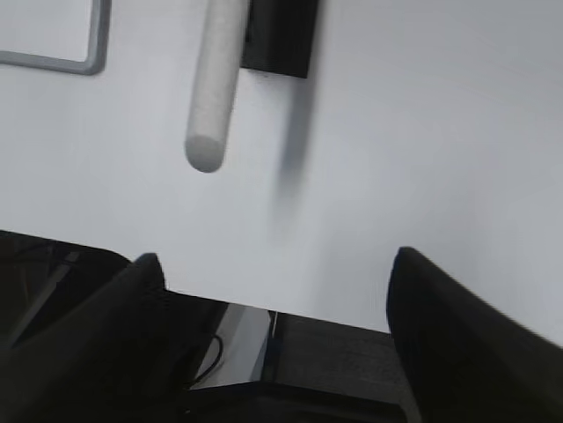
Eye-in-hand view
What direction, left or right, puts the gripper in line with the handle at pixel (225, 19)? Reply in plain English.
Relative to the gripper, the handle at pixel (225, 19) is on the left.

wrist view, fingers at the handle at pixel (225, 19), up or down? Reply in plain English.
As shown by the wrist cam, the gripper reaches the handle at pixel (225, 19) in aim by moving up.

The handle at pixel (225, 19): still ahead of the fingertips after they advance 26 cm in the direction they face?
nope

